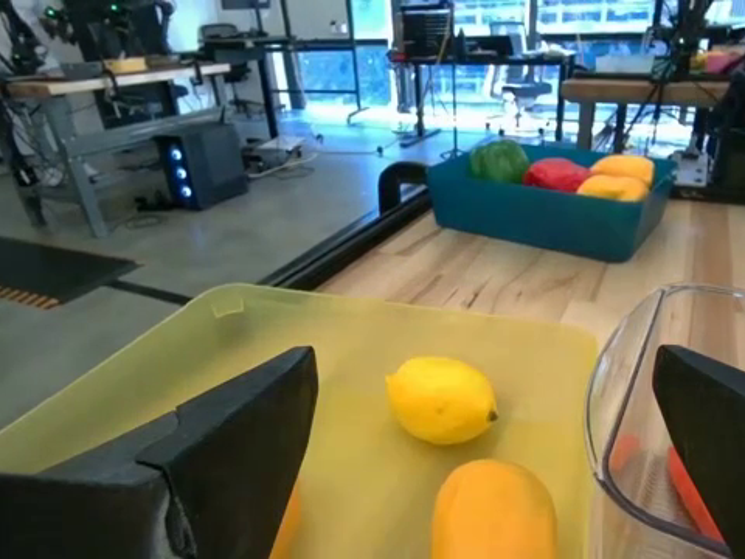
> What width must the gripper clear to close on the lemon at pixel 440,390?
It's about 5.9 centimeters across.
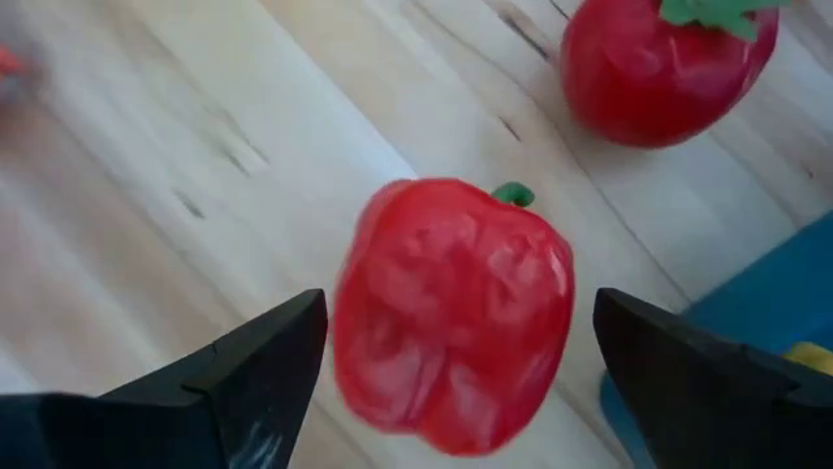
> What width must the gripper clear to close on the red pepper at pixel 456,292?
It's about 6.7 centimeters across.
